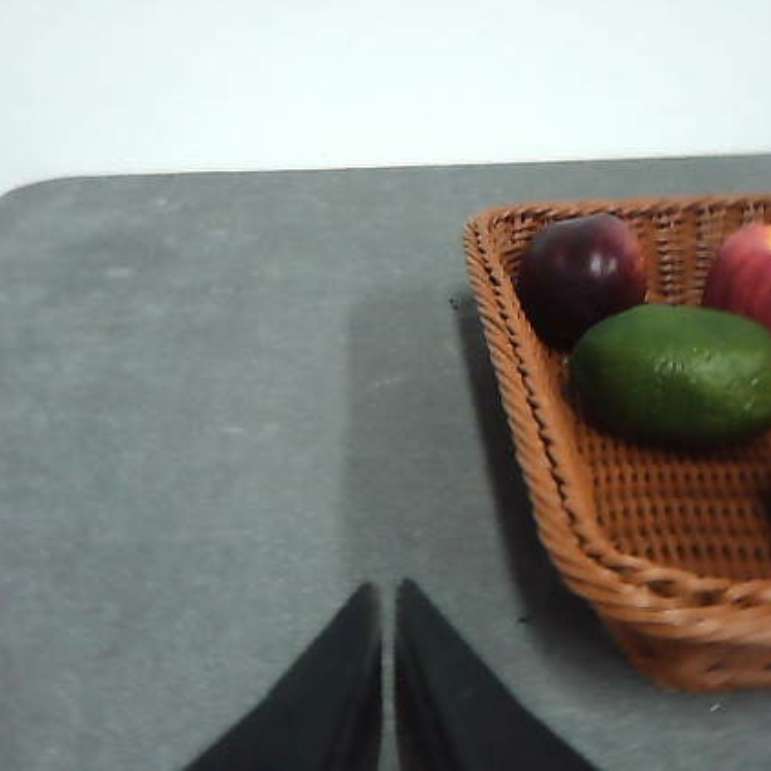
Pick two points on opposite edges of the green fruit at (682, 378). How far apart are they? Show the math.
Actual size ≈ 5.4 cm
Edge pixels: (679, 441), (687, 307)
Size in the image = √((687 − 679)² + (441 − 307)²) = 134 px
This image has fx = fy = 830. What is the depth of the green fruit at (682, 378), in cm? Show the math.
Distance = focal length × actual size / size in the image = 830 × 5.4 / 134 = 33.4 cm
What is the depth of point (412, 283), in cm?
50.3
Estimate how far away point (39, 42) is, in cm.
63.9
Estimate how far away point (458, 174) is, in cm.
68.9
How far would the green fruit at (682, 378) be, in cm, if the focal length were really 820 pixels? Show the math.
Distance = focal length × actual size / size in the image = 820 × 5.4 / 134 = 33.0 cm
